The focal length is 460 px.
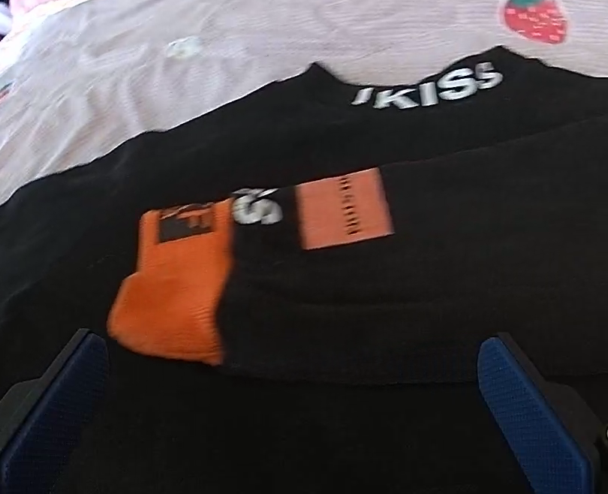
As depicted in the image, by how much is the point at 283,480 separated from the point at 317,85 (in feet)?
0.757

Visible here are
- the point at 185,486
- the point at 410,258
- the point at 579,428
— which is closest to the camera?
the point at 579,428

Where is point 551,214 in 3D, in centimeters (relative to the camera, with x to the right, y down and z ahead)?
(11.2, -1.3, 18.7)

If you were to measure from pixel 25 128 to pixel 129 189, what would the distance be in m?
0.206

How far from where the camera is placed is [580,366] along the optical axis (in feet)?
0.459

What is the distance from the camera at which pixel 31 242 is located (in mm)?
251

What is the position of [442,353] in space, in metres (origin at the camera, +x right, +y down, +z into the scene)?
(0.050, 0.039, 0.158)

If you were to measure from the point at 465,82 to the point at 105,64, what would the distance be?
1.130ft

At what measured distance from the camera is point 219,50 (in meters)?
0.371

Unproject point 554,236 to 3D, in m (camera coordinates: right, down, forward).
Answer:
(0.109, -0.003, 0.179)

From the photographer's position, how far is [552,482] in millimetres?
68

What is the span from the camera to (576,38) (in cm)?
28.1

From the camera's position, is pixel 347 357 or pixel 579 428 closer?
pixel 579 428

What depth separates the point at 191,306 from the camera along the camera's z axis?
7.36 inches

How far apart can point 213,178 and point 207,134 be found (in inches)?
1.68

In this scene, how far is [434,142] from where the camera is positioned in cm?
23.9

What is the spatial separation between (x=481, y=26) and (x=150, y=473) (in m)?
0.362

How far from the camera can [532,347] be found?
150 mm

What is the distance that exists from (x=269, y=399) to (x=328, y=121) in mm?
165

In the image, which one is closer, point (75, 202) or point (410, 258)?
point (410, 258)

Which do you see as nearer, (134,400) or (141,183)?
(134,400)

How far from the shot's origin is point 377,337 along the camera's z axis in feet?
0.554

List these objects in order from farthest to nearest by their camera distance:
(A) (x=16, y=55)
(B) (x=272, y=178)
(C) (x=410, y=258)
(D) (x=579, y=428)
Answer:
(A) (x=16, y=55), (B) (x=272, y=178), (C) (x=410, y=258), (D) (x=579, y=428)
